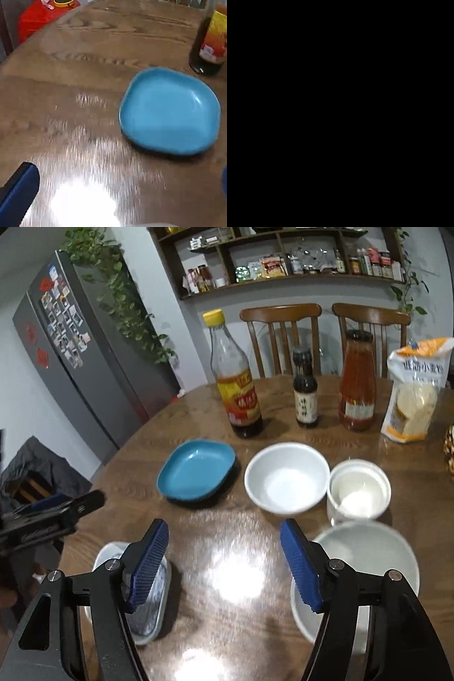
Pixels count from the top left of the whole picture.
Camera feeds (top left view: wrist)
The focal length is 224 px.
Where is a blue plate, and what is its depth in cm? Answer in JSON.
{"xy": [169, 111], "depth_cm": 31.9}
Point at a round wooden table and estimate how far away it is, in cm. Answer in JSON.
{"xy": [67, 67], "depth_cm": 36.0}
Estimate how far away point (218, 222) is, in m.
0.227
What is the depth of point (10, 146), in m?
0.259
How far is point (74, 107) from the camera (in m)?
0.311
